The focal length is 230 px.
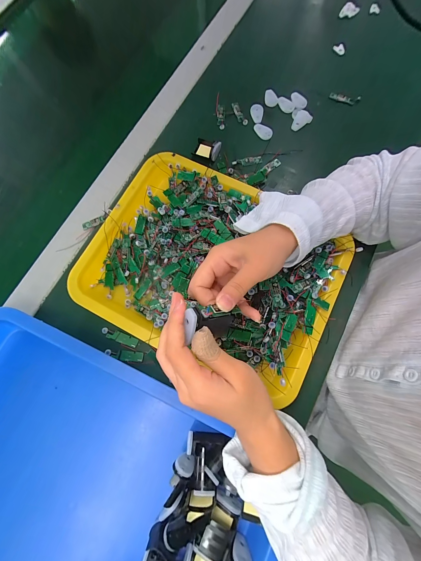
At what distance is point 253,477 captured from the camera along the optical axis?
0.200m

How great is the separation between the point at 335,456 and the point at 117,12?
4.854ft

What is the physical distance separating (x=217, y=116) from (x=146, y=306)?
13.98 inches

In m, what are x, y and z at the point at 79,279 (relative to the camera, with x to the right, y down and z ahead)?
(-0.179, -0.001, 0.310)

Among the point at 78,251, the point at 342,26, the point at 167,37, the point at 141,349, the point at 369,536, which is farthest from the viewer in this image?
the point at 167,37

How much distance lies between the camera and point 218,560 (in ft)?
0.775

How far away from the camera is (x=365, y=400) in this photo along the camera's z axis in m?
0.250

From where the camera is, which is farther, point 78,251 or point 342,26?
point 342,26

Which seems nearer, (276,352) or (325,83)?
(276,352)

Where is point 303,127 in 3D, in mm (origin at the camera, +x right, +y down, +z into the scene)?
(162, -266, 396)

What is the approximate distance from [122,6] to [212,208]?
3.650ft

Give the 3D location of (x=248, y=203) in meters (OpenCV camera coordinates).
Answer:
(0.054, -0.108, 0.320)

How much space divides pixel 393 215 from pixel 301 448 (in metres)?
0.267

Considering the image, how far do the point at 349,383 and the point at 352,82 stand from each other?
0.613m

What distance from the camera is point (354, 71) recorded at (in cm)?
47.3

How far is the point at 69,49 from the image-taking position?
3.281 feet

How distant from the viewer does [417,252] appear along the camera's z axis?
9.84 inches

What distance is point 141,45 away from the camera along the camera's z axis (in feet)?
3.180

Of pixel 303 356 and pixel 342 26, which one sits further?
pixel 342 26

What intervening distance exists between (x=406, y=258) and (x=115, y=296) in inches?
14.76

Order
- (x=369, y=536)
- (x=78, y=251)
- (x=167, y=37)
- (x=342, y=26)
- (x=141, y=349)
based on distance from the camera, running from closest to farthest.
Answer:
(x=369, y=536)
(x=141, y=349)
(x=78, y=251)
(x=342, y=26)
(x=167, y=37)

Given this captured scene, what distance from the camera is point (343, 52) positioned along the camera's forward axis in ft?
1.434

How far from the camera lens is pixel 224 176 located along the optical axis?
13.33 inches
